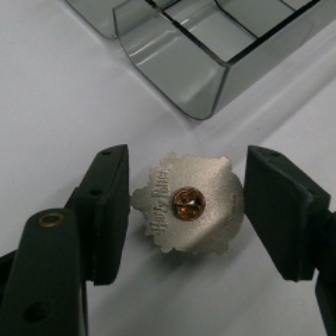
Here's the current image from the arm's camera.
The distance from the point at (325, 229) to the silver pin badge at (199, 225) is 4 cm.
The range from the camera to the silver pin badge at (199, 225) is 9 cm.
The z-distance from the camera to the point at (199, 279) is 11 cm.
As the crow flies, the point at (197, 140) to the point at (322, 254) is 7 cm.
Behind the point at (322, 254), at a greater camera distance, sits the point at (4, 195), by 5 cm.
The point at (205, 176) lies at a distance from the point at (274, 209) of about 2 cm.
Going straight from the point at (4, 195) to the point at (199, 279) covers 8 cm.
